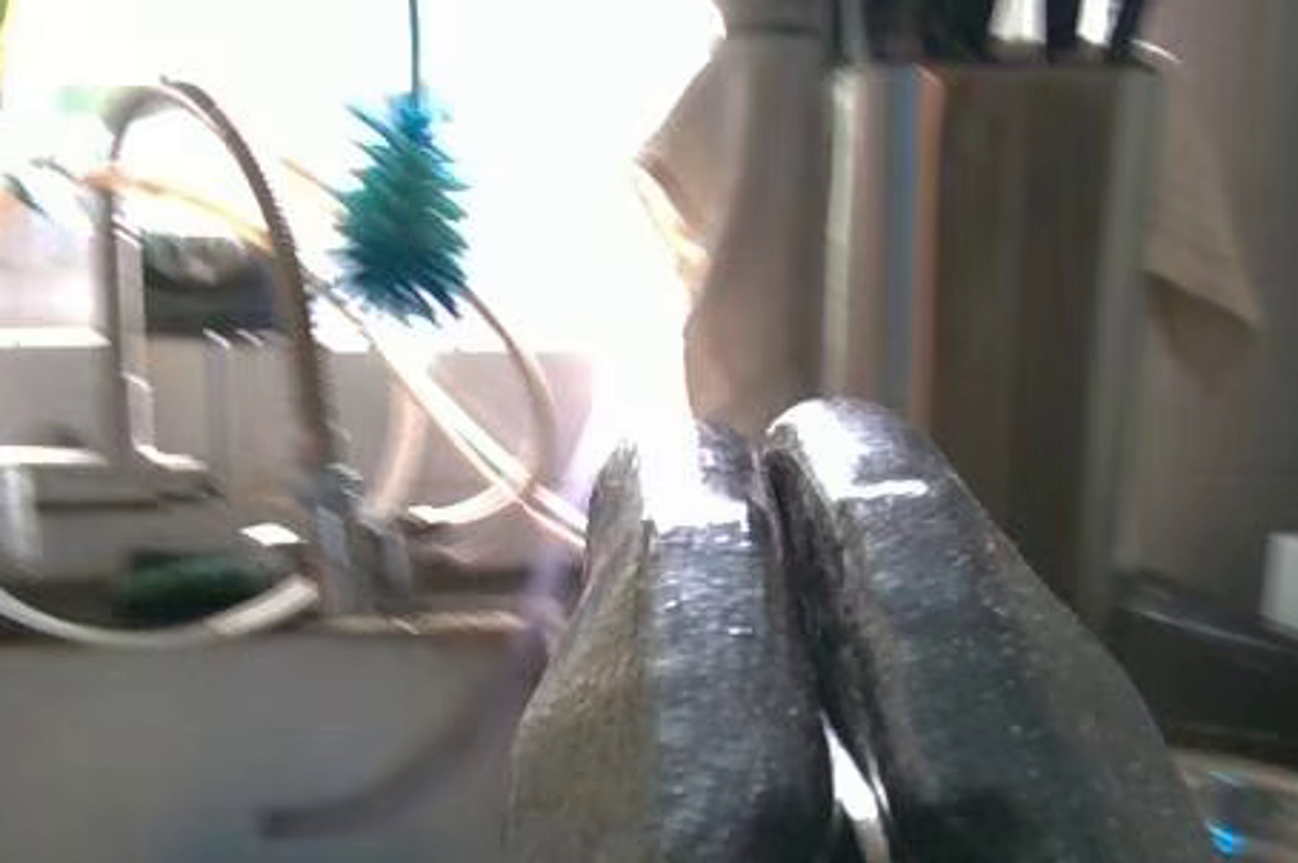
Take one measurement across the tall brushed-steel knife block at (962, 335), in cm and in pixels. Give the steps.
True size ≈ 10.9 cm
Endpoints: (823, 327), (1143, 347)
Size in pixels = √((1143 − 823)² + (347 − 327)²) = 321 px
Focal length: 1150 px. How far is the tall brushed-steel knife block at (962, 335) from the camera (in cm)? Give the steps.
Distance = focal length × true size / size in pixels = 1150 × 10.9 / 321 = 39.0 cm
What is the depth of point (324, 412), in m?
0.413
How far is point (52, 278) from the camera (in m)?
0.570
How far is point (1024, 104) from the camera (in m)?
0.376
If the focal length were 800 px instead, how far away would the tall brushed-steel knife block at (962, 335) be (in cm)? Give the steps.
Distance = focal length × true size / size in pixels = 800 × 10.9 / 321 = 27.2 cm
